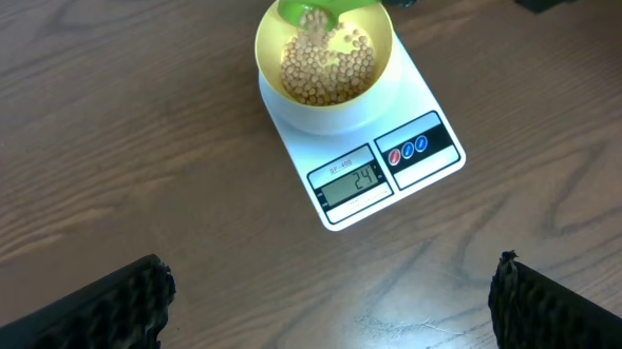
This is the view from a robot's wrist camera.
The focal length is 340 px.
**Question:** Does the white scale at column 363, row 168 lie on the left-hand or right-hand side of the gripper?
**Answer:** right

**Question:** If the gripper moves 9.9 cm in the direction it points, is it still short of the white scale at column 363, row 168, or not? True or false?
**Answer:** True.

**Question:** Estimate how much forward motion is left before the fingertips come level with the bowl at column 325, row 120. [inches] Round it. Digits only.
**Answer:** 8

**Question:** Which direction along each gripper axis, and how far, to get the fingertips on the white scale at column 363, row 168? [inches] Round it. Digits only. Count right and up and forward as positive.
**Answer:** 1, -3, 9

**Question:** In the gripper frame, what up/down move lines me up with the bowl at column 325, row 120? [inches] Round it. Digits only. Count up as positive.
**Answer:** -1

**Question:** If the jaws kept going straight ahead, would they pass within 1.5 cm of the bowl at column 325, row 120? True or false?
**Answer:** False.

